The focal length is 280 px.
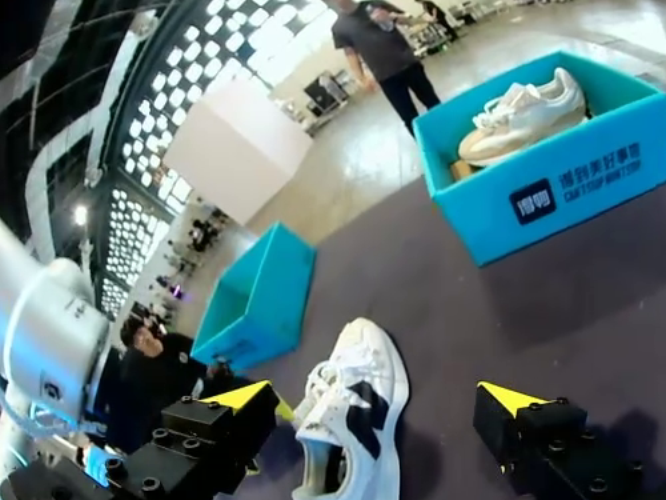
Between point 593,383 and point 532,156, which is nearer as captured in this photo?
point 593,383

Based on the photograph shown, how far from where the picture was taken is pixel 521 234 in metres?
0.306

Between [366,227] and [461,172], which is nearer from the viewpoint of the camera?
[461,172]

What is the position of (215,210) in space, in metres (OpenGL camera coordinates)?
(-3.248, 1.152, -7.196)

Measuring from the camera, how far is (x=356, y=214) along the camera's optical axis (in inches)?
106.70

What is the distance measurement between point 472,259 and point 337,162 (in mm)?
4209

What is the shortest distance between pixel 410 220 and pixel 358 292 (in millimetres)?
180

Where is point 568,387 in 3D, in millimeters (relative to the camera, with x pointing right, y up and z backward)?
(232, -132, -181)

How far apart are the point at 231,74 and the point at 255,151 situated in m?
2.554

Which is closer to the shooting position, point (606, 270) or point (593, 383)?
point (593, 383)

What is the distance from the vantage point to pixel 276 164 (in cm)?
557.6

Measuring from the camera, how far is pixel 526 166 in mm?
244

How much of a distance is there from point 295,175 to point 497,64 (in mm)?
4397

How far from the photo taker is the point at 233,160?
17.982 feet

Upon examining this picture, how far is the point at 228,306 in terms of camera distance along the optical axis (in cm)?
90.1

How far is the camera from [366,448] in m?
0.250

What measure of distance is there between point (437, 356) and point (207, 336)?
0.720m

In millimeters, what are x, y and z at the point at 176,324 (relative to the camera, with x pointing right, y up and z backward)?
(-4092, -1739, -6230)

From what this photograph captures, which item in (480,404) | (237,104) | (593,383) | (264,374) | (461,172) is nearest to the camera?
(480,404)

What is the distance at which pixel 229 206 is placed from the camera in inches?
241.64

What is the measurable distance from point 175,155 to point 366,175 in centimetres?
467.4

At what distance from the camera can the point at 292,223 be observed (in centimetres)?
399.5

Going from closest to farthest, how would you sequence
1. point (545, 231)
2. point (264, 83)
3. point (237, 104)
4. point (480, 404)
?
point (480, 404), point (545, 231), point (237, 104), point (264, 83)
